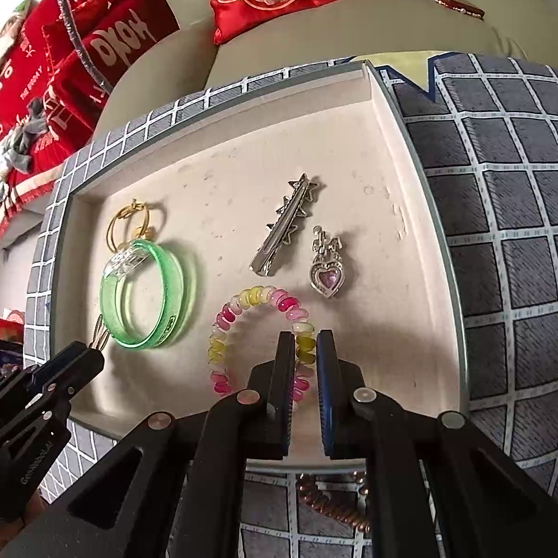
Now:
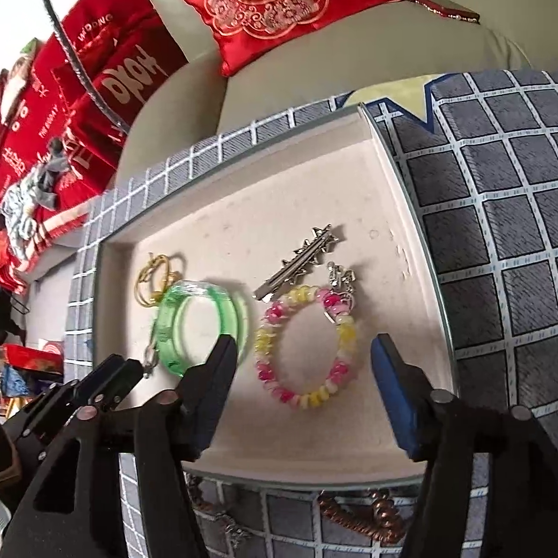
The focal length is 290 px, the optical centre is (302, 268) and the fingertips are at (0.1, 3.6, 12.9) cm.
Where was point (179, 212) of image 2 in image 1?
[158, 162]
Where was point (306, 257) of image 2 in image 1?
[293, 208]
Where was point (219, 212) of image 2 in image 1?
[202, 162]
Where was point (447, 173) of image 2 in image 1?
[447, 140]
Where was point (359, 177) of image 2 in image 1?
[355, 133]
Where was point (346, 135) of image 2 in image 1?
[347, 91]
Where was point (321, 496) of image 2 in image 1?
[300, 481]
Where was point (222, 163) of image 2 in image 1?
[208, 110]
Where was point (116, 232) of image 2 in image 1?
[88, 182]
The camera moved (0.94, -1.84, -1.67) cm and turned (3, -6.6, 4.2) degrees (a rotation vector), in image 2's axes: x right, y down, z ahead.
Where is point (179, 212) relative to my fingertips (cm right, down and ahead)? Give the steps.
Same point in image 1: (158, 162)
Lens distortion: too large to triangulate
Depth by eye ≈ 23.9 cm
Right of the camera ≈ -11.0 cm
Down from the camera ≈ -5.0 cm
From the fingertips = (right, down, depth) - fingertips = (-11.0, -5.0, 23.9) - (0.1, 3.6, 12.9) = (-11.1, -8.6, 11.0) cm
Is that point where the fingertips would close? no
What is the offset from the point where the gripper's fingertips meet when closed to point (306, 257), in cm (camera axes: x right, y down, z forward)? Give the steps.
Same point in image 1: (293, 208)
Lens distortion: small
Corrected for the turn = (293, 208) rotated by (-3, 6.6, -4.2) degrees = (323, 223)
Shift in y = 223 - 257 = -34 px
Pixels from centre = 223 - 268 = -45 px
Depth = (focal length × move down - pixels from centre × move ahead) / shift = (290 × (-1.84) - (-45) × (-1.67)) / (-34) = (-533.6 - 75.15) / (-34) = -608.75 / (-34) = 17.9 cm
Right of the camera = (x - centre x) × depth / focal length = (306 - 302) × 17.9 / 290 = 0.2 cm
Down from the camera = (y - centre y) × depth / focal length = (257 - 268) × 17.9 / 290 = -0.7 cm
From the fingertips = (right, down, depth) - fingertips = (0.2, -0.7, 17.9) - (0.1, 3.6, 12.9) = (0.1, -4.3, 5.0) cm
Is that point where the fingertips would close? no
